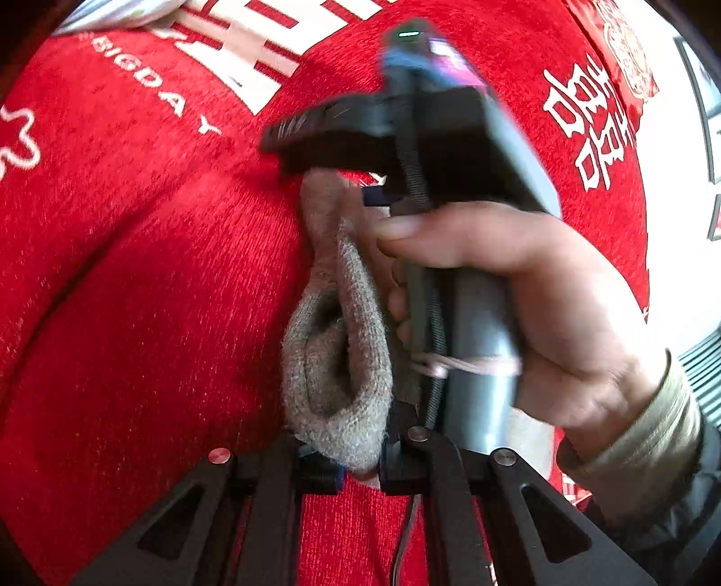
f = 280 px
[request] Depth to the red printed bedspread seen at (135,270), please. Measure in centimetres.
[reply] about 9.0 cm
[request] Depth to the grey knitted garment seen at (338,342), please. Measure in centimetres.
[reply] about 9.6 cm
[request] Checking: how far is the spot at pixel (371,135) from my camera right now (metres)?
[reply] about 0.080 m
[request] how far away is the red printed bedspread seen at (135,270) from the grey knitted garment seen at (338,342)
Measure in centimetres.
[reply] about 9.5 cm
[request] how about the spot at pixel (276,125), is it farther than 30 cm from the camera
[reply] no
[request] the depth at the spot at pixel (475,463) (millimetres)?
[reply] about 67 mm
